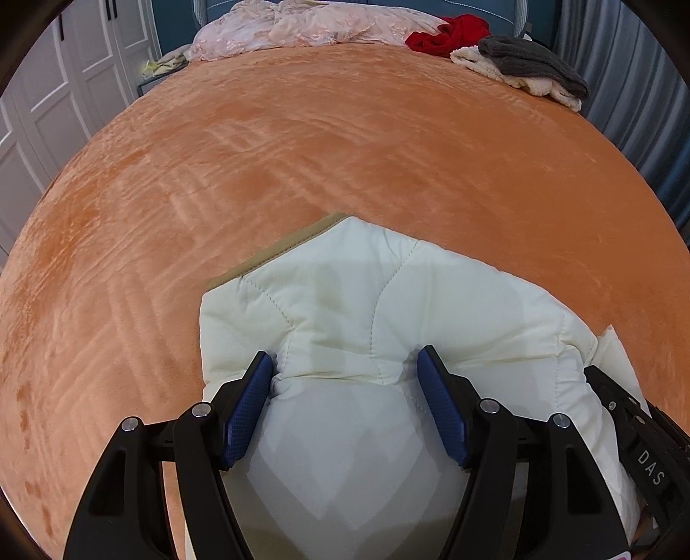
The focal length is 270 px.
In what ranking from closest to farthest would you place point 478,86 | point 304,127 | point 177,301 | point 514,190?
point 177,301 → point 514,190 → point 304,127 → point 478,86

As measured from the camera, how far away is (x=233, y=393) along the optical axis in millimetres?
81

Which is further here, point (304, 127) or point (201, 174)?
point (304, 127)

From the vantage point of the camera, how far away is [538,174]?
0.794 feet

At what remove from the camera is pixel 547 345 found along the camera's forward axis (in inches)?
4.15

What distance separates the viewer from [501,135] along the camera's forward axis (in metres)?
0.29

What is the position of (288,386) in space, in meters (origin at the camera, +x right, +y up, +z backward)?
(-0.023, -0.040, -0.101)

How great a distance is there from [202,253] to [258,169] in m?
0.10

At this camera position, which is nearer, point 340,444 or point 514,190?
point 340,444

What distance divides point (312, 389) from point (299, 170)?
0.632 feet

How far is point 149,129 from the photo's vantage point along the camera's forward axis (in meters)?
0.32

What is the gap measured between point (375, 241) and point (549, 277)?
0.15m

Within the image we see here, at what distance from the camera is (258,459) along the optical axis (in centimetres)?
7.8

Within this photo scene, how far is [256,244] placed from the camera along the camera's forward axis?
0.18m

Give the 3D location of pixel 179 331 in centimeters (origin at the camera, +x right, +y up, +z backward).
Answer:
(-10.6, -2.7, -14.4)

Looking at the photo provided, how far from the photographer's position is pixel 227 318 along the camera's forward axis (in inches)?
4.54

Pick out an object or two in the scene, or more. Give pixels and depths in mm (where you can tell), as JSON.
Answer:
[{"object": "pink lace cloth", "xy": [311, 21]}, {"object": "red garment", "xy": [448, 34]}, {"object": "orange bed cover", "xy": [345, 142], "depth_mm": 246}, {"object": "cream quilted padded garment", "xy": [388, 301], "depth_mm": 113}]
